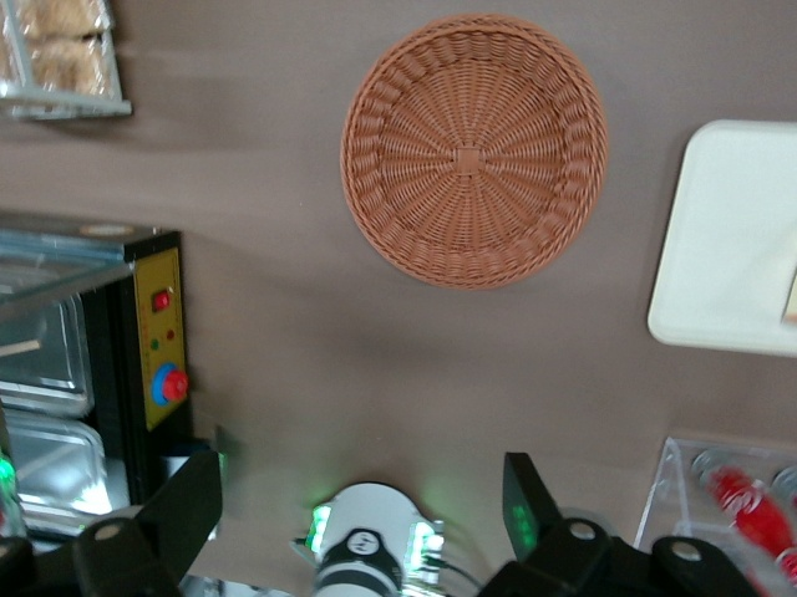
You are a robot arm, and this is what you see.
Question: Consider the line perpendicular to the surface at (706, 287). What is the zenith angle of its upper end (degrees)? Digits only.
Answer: 0

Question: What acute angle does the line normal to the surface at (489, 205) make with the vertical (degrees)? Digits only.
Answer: 1

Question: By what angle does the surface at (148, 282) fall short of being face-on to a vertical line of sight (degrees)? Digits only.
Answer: 87

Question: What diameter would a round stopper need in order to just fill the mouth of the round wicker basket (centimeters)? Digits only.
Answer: 27.5

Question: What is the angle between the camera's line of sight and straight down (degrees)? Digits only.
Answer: 18

